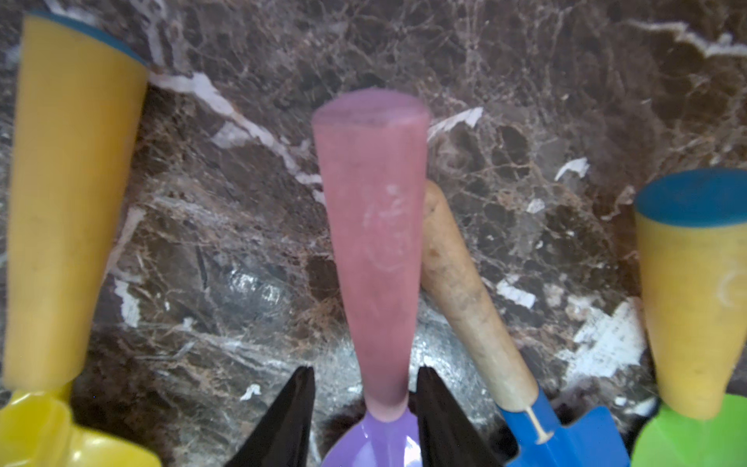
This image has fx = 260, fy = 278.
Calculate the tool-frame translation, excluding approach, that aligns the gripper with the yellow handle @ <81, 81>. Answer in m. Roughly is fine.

0.08 meters left, 0.09 meters up

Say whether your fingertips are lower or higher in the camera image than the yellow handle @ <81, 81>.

lower

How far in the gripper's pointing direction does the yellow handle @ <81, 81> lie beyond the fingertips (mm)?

roughly 17 millimeters

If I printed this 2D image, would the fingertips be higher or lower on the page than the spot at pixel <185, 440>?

higher

